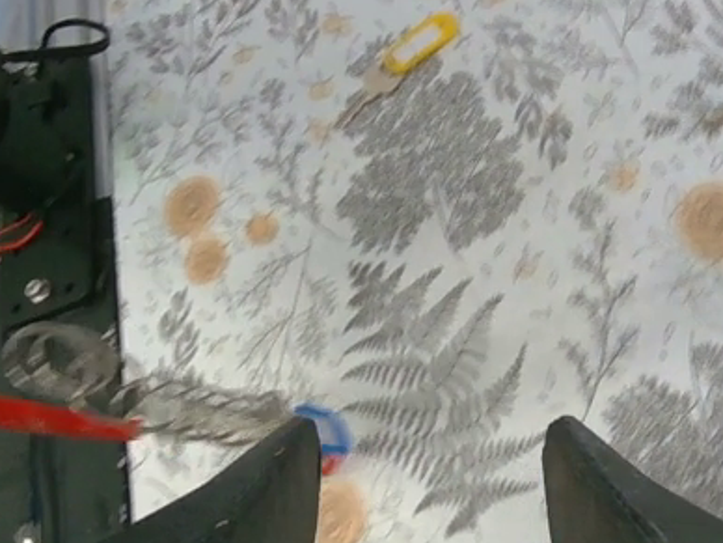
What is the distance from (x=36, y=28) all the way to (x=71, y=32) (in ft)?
0.126

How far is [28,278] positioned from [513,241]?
30.9 cm

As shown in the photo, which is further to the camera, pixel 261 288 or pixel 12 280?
pixel 12 280

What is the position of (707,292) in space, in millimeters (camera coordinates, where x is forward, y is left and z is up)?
(363, -161, -9)

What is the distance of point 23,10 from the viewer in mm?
647

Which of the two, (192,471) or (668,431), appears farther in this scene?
(192,471)

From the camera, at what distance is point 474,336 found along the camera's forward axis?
40.1 centimetres

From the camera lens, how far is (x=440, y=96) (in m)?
0.464

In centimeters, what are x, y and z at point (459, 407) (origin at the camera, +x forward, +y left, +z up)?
(39.0, -4.8, -6.7)

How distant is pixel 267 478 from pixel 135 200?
444mm

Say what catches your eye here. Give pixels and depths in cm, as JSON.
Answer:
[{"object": "yellow-tagged key", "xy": [410, 51], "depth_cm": 48.1}]

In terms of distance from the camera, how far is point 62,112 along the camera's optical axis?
571 millimetres

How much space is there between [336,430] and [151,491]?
11.2 cm

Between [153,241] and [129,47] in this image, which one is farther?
[129,47]

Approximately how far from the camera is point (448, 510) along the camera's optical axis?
1.224 ft

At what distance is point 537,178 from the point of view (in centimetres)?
42.0

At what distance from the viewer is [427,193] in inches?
17.46

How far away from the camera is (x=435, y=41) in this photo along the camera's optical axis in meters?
0.477
